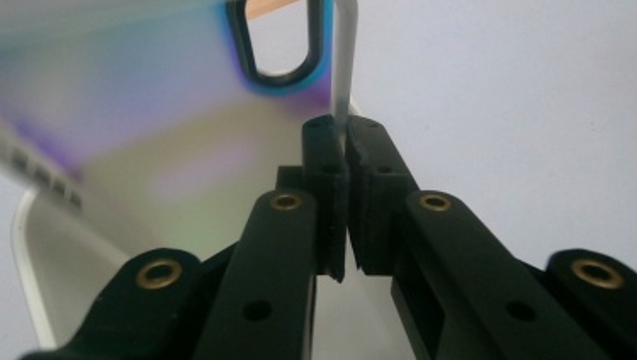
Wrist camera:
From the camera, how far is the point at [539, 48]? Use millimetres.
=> 245 mm from the camera.
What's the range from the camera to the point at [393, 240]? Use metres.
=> Roughly 0.090 m from the viewpoint.
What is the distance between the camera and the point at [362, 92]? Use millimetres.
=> Around 223 mm.
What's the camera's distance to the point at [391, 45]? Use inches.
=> It's 9.3 in away.
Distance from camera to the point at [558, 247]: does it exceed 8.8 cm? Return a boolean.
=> True
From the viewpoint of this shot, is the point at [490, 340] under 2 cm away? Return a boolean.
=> False
